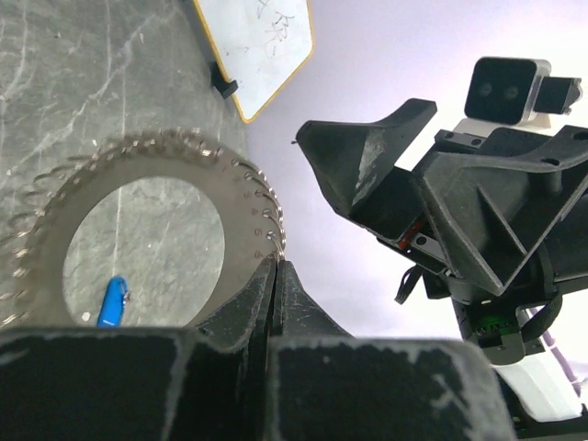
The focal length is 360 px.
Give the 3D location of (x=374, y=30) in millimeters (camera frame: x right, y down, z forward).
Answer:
(155, -367, 681)

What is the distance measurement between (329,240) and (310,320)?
0.697 metres

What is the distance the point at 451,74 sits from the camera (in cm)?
67.6

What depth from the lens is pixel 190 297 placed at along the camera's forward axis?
420 mm

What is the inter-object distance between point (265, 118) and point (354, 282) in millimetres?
398

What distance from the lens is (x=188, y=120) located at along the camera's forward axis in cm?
44.4

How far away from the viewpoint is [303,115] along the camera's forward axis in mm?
731

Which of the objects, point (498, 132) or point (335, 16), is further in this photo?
point (335, 16)

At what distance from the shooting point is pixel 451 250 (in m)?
0.158

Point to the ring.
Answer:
(245,214)

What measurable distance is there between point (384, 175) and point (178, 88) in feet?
0.974

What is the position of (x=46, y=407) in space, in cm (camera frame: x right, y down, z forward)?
(-2.1, 1.6, 3.0)

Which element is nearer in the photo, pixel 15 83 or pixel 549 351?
pixel 15 83

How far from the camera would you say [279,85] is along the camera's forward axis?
628mm

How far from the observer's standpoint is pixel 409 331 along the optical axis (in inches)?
31.06

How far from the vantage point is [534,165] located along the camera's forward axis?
15.7 cm

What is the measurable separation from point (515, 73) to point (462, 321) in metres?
0.198

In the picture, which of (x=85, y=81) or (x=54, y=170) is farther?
(x=85, y=81)
